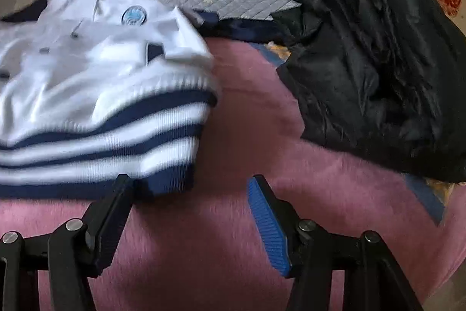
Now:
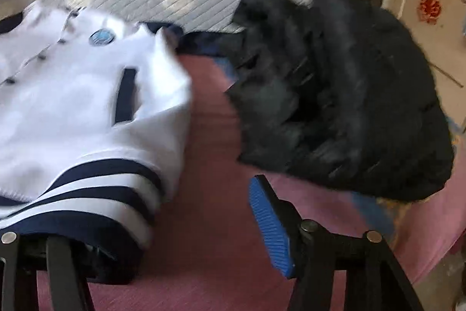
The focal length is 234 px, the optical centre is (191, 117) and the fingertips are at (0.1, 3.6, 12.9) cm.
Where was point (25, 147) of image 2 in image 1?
[65, 104]
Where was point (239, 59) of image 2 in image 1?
[298, 33]
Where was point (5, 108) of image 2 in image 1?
[42, 72]
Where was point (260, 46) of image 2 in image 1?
[321, 21]
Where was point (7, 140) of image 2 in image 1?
[45, 99]
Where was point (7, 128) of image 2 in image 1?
[44, 89]
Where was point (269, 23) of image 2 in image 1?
out of view
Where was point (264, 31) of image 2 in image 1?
[329, 5]
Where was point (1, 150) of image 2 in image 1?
[40, 107]
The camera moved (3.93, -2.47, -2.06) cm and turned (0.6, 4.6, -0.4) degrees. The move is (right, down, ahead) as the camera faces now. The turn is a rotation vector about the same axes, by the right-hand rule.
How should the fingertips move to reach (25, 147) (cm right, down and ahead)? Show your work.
In image 1: (65, 104)
Lens distortion: too large to triangulate
Depth ≈ 18.2 cm
Right of the camera ≈ -15.9 cm
Down from the camera ≈ 2.9 cm
From the fingertips = (right, down, depth) - fingertips = (-15.9, 2.9, 18.2) - (0.1, 3.6, 12.9) = (-16.0, -0.7, 5.3) cm
Would the fingertips close on that exact spot? no
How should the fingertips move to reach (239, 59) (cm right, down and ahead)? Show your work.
In image 1: (298, 33)
Lens distortion: too large to triangulate
Depth ≈ 23.2 cm
Right of the camera ≈ 5.0 cm
Down from the camera ≈ -5.9 cm
From the fingertips = (right, down, depth) - fingertips = (5.0, -5.9, 23.2) - (0.1, 3.6, 12.9) = (4.9, -9.5, 10.3) cm
Would the fingertips close on that exact spot? no
